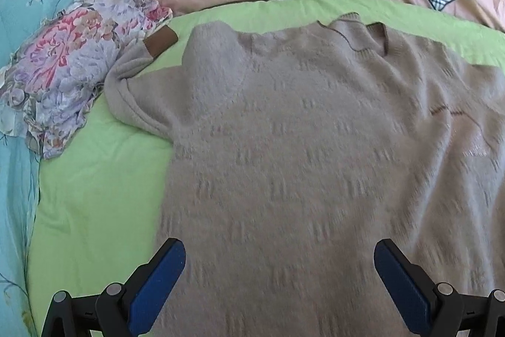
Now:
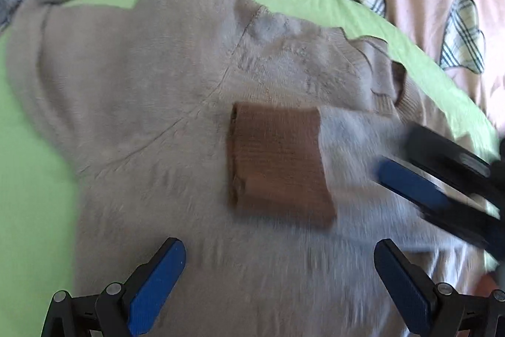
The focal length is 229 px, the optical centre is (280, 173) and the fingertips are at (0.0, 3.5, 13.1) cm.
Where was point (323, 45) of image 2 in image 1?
[303, 37]
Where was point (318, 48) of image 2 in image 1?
[301, 40]
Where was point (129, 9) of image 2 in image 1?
[180, 65]
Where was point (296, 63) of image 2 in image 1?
[288, 55]
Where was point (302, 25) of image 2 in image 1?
[286, 32]
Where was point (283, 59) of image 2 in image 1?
[279, 57]
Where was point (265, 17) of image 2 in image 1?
[258, 38]
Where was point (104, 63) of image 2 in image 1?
[178, 93]
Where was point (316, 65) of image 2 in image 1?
[302, 51]
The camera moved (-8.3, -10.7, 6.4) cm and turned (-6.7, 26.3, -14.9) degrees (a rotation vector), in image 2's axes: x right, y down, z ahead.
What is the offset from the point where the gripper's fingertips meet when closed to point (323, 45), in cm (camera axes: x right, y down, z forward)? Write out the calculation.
Match in image 1: (303, 37)
Lens distortion: too large to triangulate
Depth by eye ≈ 20.6 cm
Right of the camera ≈ 4.4 cm
Down from the camera ≈ -13.2 cm
Offset = (right, down, depth) - fingertips = (4.4, -13.2, 20.6) - (0.0, 3.5, 13.1) = (4.4, -16.7, 7.5) cm
Between the fingers? no
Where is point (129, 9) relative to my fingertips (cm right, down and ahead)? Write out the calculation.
Match in image 1: (180, 65)
Lens distortion: too large to triangulate
Depth by eye ≈ 13.6 cm
Right of the camera ≈ -14.1 cm
Down from the camera ≈ -15.4 cm
Offset = (right, down, depth) - fingertips = (-14.1, -15.4, 13.6) - (0.0, 3.5, 13.1) = (-14.1, -18.9, 0.5) cm
Between the fingers? no
